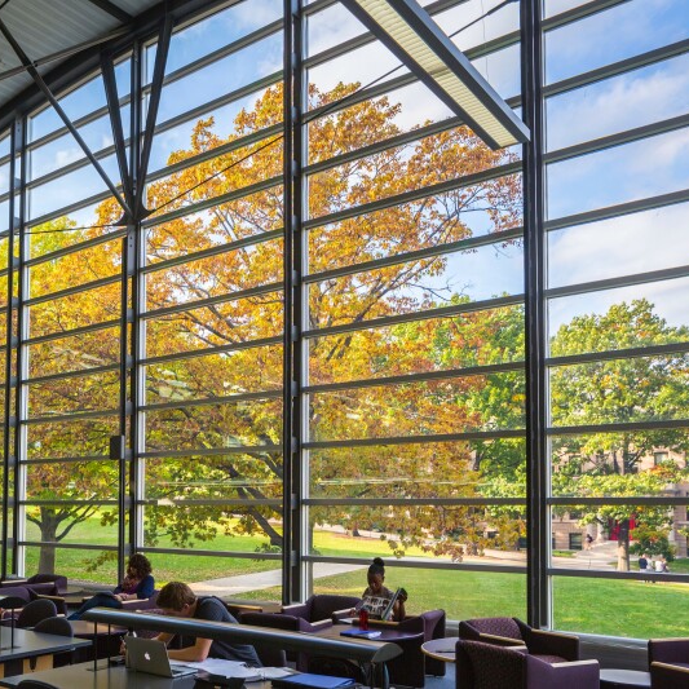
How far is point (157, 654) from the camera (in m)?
5.102
